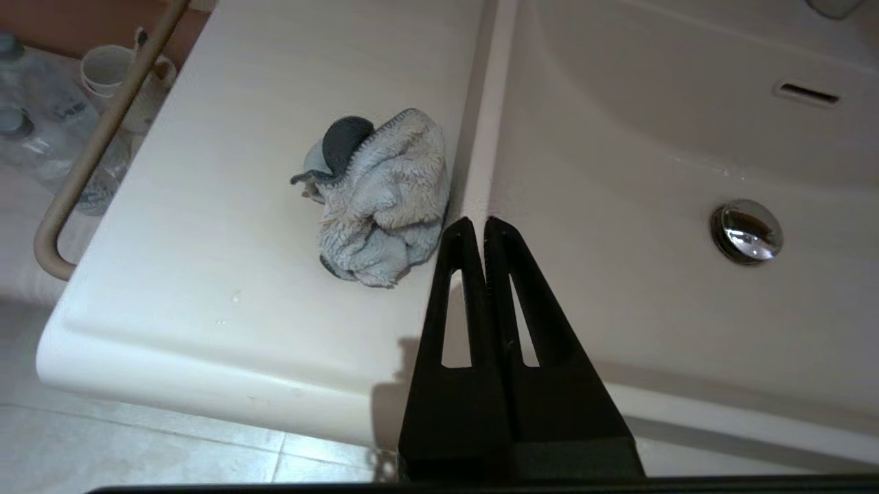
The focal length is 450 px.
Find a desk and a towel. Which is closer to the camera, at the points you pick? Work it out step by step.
Desk: at (227, 103), depth ≈ 33.5 cm
Towel: at (381, 200), depth ≈ 24.6 cm
Depths: 24.6 < 33.5
Answer: towel
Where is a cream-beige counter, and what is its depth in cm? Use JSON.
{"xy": [227, 205], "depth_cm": 30.4}
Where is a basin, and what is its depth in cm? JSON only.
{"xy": [619, 171], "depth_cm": 42.0}
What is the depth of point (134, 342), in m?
0.263
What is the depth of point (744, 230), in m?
0.417
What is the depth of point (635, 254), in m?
0.388
